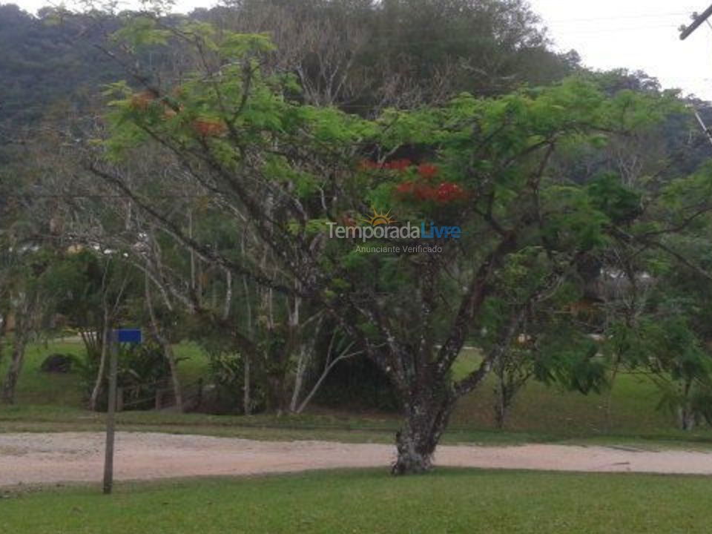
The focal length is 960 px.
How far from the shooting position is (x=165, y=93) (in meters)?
11.2

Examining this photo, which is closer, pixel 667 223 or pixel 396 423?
pixel 667 223

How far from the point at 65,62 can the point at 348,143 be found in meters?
20.8

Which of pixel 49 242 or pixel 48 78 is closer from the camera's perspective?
pixel 49 242

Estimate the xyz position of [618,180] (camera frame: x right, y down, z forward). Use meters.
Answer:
(3.31, -1.09, 11.97)

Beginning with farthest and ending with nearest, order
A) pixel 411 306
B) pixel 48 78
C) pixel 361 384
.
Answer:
pixel 48 78
pixel 361 384
pixel 411 306

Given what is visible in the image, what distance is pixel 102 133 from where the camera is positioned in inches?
756

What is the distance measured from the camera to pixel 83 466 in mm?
13450

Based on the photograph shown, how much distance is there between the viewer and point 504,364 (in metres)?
21.0

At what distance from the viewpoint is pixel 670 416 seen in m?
24.7

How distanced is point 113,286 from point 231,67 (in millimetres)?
14713

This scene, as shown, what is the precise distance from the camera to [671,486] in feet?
32.8

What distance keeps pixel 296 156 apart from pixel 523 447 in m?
7.86

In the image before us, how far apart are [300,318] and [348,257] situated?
10754mm

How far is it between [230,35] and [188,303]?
12506mm

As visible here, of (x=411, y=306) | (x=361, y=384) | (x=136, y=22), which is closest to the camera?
(x=136, y=22)

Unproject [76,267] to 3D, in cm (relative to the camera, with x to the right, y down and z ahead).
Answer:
(-693, 1, 2414)

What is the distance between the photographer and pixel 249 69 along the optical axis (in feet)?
34.5

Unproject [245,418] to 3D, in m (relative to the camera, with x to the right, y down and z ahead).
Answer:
(-2.46, 3.38, 21.46)

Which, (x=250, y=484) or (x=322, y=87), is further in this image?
(x=322, y=87)

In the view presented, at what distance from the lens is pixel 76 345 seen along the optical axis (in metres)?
35.5

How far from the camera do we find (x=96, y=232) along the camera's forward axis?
74.1 ft

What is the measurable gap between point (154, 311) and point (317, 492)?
15.1m
